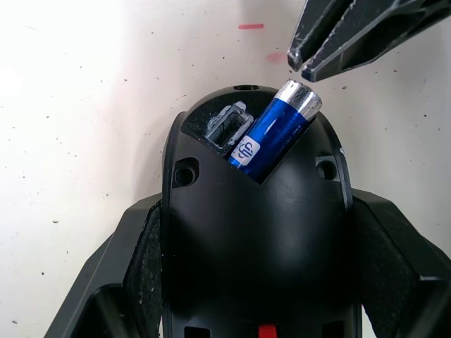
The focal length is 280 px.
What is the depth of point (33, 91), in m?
0.115
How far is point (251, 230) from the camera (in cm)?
7.7
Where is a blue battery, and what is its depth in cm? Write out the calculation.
Position in the image: (271, 133)
Endpoints: (258, 117), (291, 142)
Apparent size = sqrt((291 - 258)^2 + (142 - 117)^2) = 41 px
Real size ≈ 1.2 cm
Distance = focal length * real size / apparent size = 280 * 1.2 / 41 = 8.2 cm
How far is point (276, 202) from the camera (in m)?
0.078
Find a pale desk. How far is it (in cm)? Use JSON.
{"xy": [85, 105], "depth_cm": 11.2}
